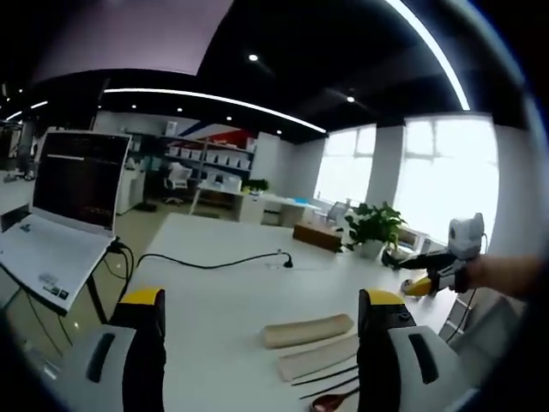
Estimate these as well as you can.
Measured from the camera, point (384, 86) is 6.4 ft away.
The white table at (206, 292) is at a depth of 1.4 ft.
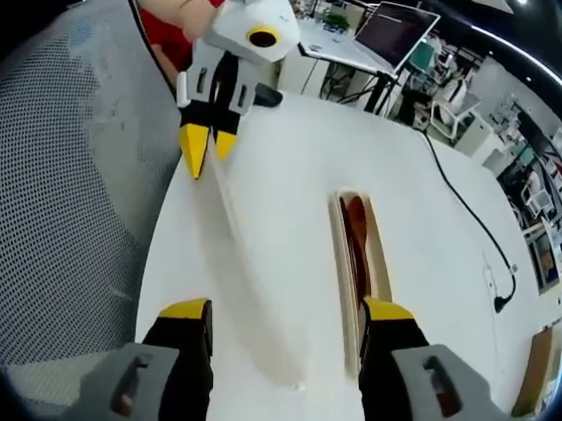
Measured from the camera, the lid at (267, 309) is 0.6 ft away.
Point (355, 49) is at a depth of 1.8 ft.
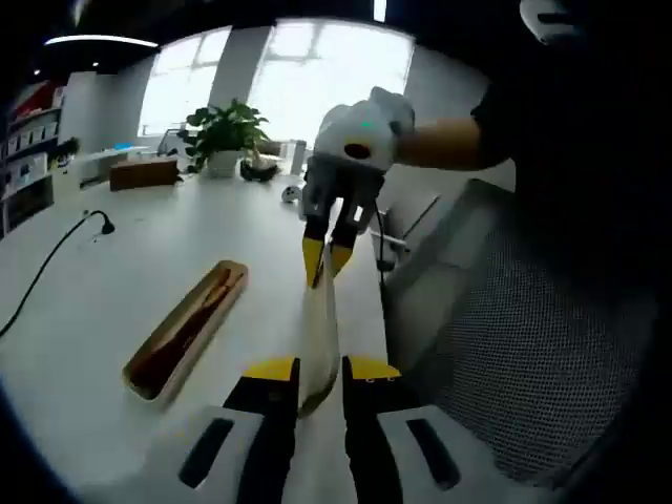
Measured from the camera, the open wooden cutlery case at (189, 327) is 0.7 ft away.
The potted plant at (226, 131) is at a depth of 2.5 ft.
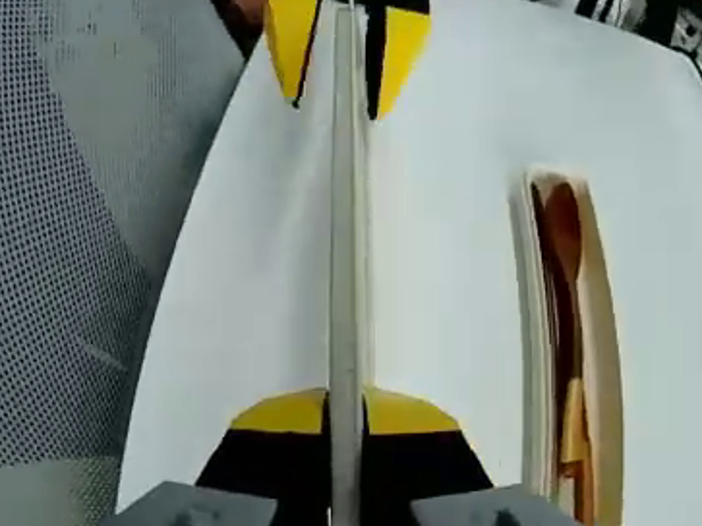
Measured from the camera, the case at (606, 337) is 0.7 ft away.
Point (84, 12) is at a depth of 0.5 ft.
